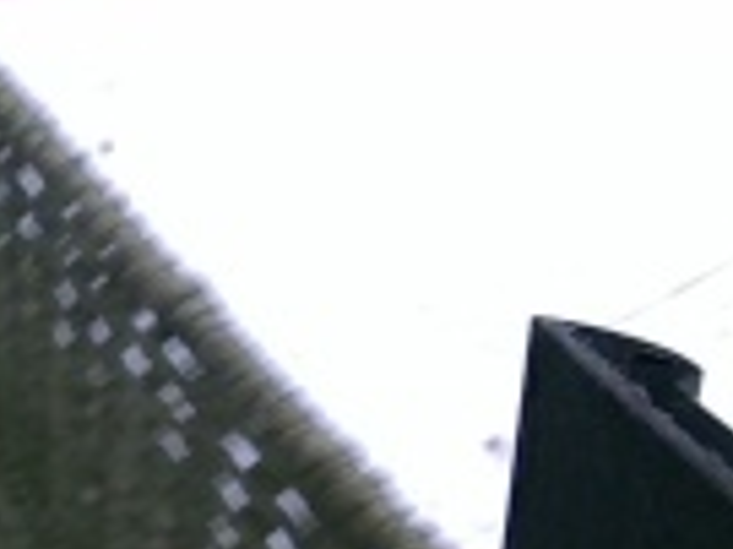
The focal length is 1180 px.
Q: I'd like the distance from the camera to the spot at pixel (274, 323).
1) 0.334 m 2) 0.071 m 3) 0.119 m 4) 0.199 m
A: 1
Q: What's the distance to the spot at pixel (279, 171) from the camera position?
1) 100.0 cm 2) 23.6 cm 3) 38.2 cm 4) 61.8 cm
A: 3
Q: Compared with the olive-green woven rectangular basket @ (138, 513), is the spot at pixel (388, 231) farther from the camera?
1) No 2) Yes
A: 2
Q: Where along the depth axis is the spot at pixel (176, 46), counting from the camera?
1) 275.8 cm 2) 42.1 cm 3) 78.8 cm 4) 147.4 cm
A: 2
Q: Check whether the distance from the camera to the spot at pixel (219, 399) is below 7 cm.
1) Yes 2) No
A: 2
